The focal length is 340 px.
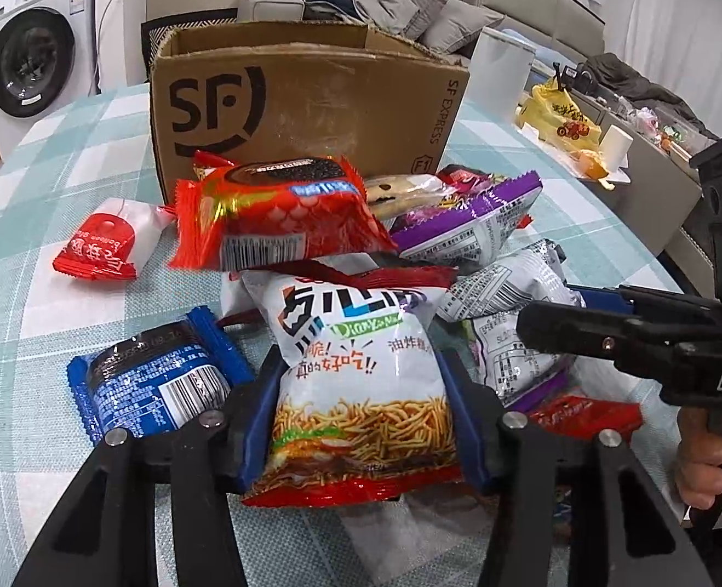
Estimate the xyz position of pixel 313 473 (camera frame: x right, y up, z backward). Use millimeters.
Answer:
(-14, -53, -88)

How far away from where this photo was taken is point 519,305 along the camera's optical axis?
17.2 cm

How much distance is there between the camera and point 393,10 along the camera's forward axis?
1423 millimetres

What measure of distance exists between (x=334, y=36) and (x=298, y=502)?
0.44m

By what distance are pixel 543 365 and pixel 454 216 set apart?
101 mm

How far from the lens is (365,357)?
0.10 metres

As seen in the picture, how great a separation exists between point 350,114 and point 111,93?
0.54 m

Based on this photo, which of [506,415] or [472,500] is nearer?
[506,415]

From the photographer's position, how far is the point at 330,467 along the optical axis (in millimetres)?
87

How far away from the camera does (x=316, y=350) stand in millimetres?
99

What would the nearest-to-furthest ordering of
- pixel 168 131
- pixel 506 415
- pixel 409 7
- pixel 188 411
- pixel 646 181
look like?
pixel 506 415, pixel 188 411, pixel 168 131, pixel 646 181, pixel 409 7

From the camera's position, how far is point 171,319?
19.2 centimetres

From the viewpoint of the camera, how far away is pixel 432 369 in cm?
10.0

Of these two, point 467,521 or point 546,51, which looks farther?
point 546,51

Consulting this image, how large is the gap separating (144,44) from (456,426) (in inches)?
100.96

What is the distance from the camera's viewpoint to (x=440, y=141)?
0.29 meters

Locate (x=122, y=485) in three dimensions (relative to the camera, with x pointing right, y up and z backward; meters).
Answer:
(-0.050, -0.042, -0.050)

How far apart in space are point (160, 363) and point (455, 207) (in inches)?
7.31

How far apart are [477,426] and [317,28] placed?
0.42 m

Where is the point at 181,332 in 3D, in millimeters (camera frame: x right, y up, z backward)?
(-90, -21, -152)

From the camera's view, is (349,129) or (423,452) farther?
(349,129)

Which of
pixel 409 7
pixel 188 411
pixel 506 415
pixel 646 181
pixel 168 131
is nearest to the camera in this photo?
pixel 506 415

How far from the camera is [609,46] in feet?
8.04
